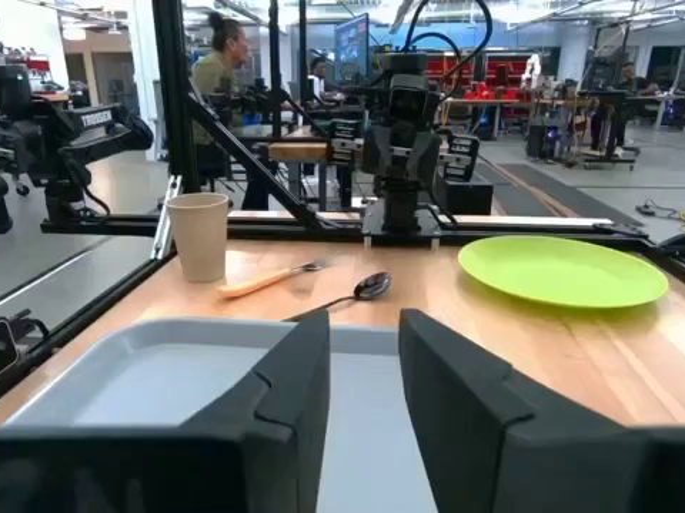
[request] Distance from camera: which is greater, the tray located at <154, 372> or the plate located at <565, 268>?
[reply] plate
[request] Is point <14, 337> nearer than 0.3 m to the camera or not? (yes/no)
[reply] no
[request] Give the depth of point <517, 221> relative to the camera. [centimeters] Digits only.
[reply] 83.9
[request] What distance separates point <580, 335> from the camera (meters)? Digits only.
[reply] 0.488
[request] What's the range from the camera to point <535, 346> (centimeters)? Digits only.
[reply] 46.6
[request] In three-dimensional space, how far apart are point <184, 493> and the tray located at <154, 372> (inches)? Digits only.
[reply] 16.4
